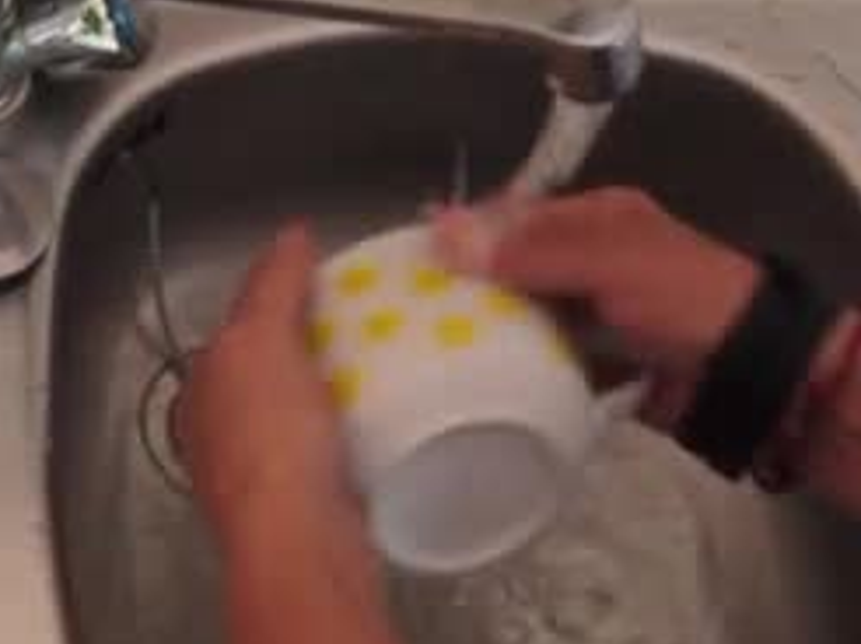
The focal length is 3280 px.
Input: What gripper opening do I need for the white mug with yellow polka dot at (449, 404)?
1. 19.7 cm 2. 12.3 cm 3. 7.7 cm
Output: 3
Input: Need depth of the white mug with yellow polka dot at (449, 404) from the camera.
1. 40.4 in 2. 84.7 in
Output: 1
